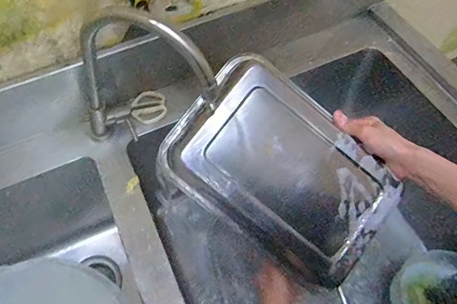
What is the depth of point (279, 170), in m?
0.481
